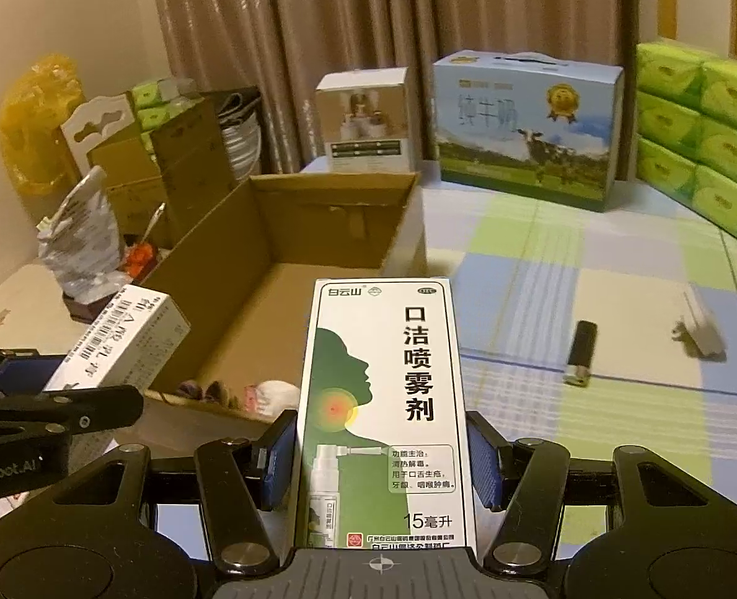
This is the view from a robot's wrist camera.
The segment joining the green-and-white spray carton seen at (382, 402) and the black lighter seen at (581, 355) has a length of 35 cm.
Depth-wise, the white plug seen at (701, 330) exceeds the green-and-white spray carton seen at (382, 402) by 23 cm.
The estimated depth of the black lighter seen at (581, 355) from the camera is 42 cm.
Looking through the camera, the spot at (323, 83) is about 67 cm away.
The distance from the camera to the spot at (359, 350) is 15 cm.
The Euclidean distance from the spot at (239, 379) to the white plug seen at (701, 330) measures 47 cm.
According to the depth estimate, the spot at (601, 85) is 51 cm from the camera.
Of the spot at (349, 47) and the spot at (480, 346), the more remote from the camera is the spot at (349, 47).
